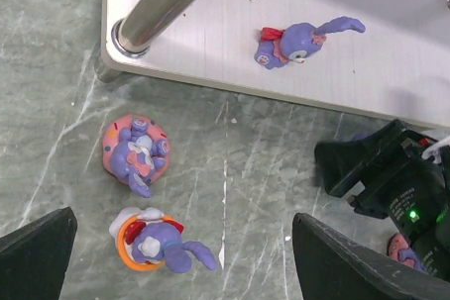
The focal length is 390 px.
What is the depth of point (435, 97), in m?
0.49
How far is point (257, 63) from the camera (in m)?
0.35
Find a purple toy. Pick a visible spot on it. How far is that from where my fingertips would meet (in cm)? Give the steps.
Where the fingertips would meet: at (181, 218), depth ≈ 14.9 cm
Purple toy: at (293, 44), depth ≈ 31.4 cm
Ahead = object depth - fingertip depth = 31.4 - 14.9 = 16.5 cm
Right of the fingertips ≈ 8.5 cm
Down from the fingertips ≈ -12.2 cm
Distance = √(ahead² + right² + down²) = √(16.5² + 8.5² + (-12.2)²) = 22.2 cm
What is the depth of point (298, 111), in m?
0.46
